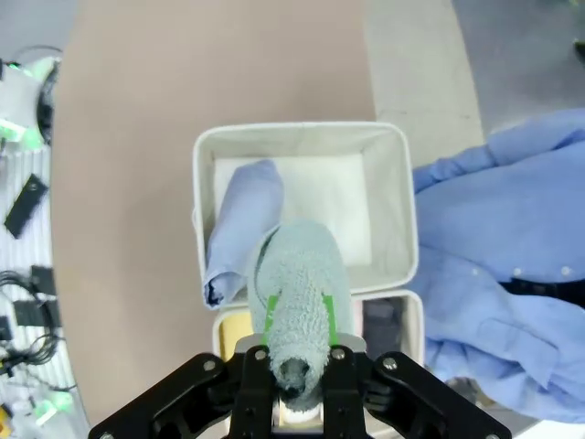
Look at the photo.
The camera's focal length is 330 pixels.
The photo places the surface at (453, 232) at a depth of 21.0 inches.
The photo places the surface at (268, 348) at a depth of 4.2 inches.
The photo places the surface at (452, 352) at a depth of 22.5 inches.
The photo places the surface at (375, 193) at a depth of 20.9 inches.
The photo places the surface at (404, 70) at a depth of 60.2 inches.
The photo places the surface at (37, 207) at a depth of 23.4 inches.
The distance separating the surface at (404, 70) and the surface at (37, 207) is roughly 66.1 inches.
